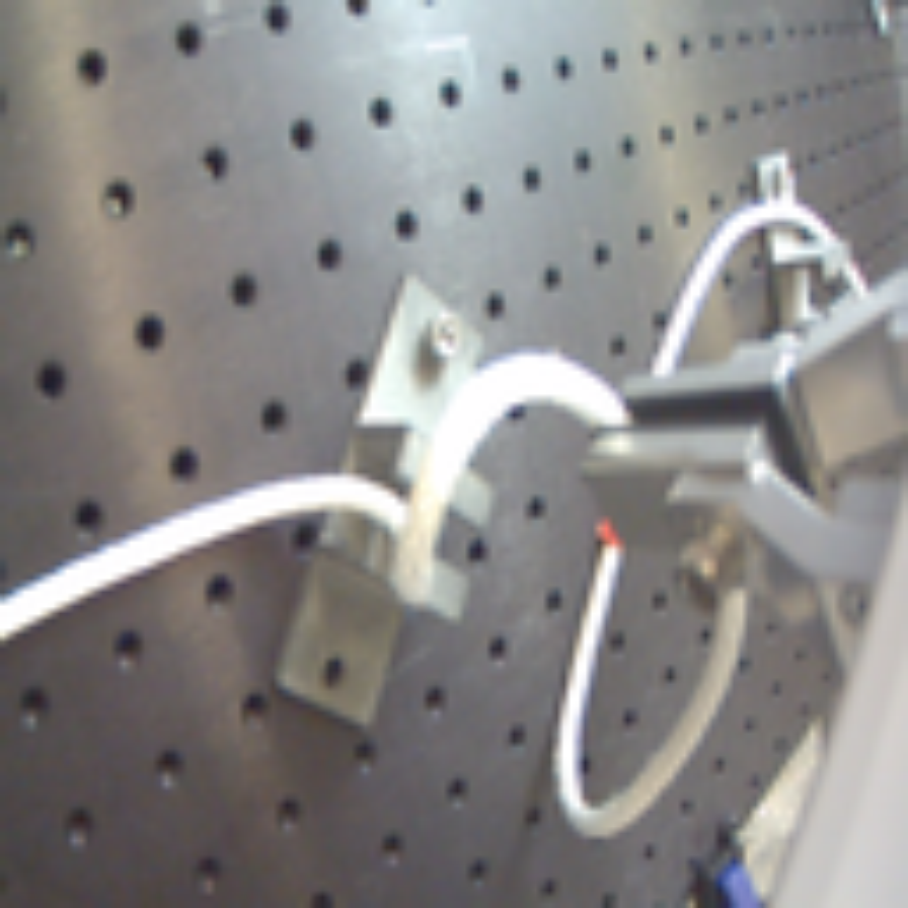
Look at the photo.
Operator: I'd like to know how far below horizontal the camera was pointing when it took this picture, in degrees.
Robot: 54
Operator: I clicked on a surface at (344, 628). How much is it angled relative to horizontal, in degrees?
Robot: 1
